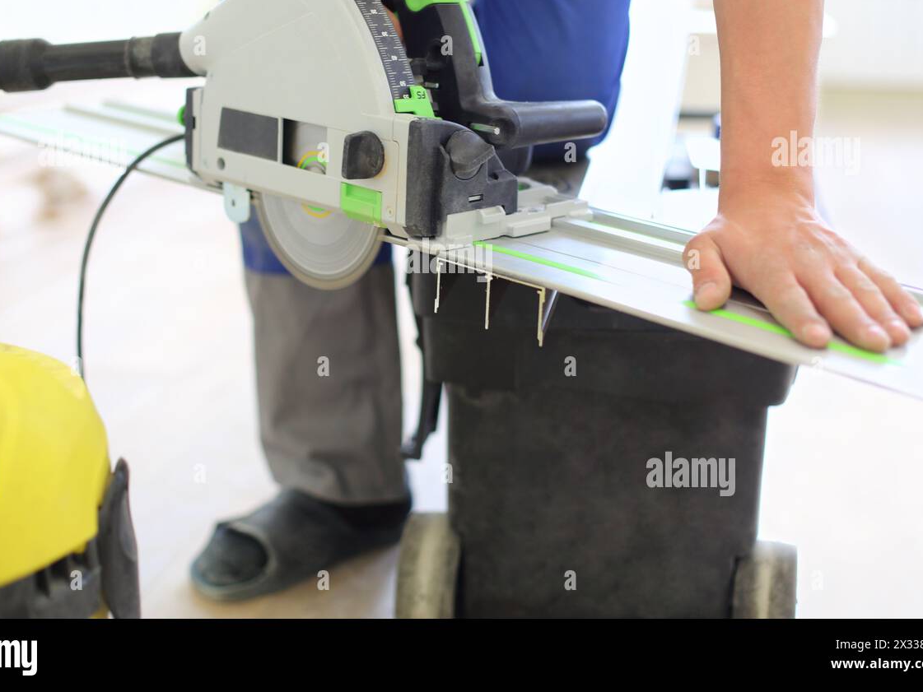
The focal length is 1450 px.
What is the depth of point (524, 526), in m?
1.240
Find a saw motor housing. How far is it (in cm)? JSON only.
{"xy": [359, 96], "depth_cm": 107.5}
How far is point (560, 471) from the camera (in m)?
1.217
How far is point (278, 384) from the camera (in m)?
1.480
